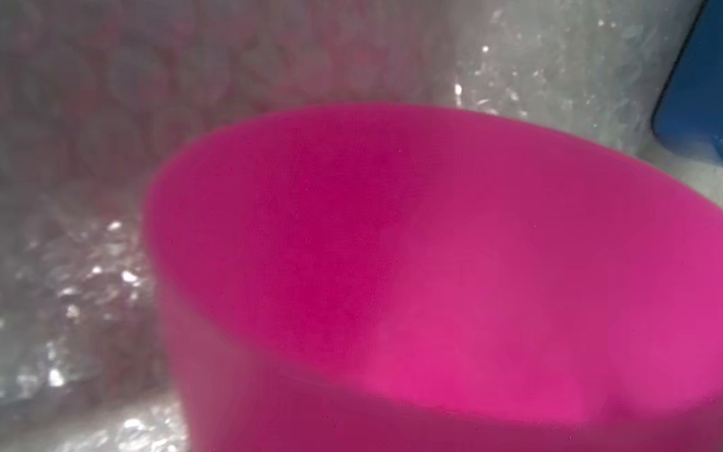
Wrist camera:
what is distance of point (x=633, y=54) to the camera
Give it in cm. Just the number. 13.7
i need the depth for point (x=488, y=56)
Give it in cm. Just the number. 11.2
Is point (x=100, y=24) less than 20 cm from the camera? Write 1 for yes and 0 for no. 1
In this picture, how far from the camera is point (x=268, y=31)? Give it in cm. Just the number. 8.8
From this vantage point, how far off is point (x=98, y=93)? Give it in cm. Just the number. 8.1
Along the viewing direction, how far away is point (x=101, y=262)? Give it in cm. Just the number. 9.3
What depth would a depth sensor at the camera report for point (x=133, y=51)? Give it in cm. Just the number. 8.1
